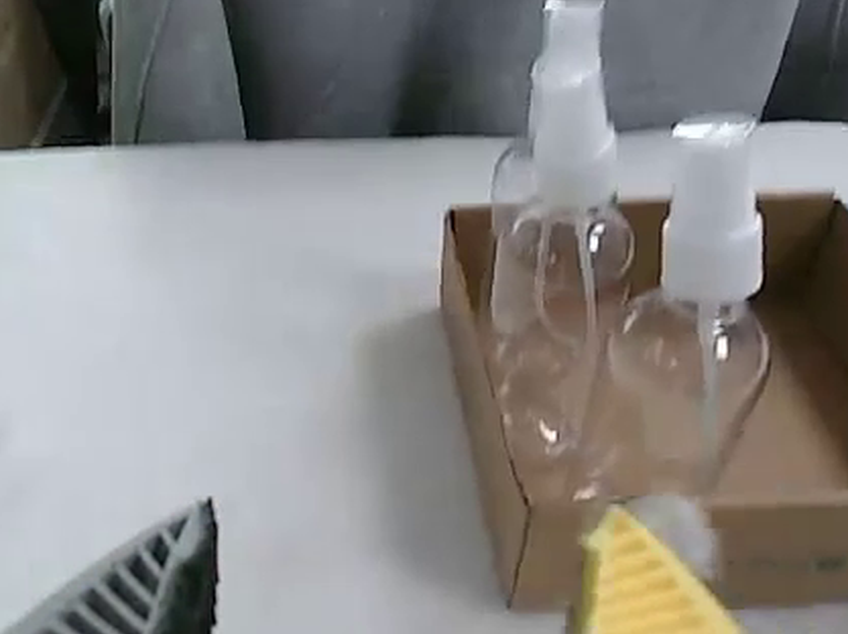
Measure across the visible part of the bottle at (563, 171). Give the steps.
True span: about 15.0 cm
Endpoints: (552, 461), (571, 0)
Span in the image = sqrt((571 - 552)^2 + (461 - 0)^2) = 461 px
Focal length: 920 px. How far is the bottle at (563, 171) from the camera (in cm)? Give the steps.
Depth = focal length * true span / span in the image = 920 * 15.0 / 461 = 29.9 cm
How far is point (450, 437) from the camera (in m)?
0.34
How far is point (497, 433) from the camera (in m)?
0.28
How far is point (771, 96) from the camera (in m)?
0.56
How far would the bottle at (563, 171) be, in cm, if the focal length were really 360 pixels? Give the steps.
Depth = focal length * true span / span in the image = 360 * 15.0 / 461 = 11.7 cm
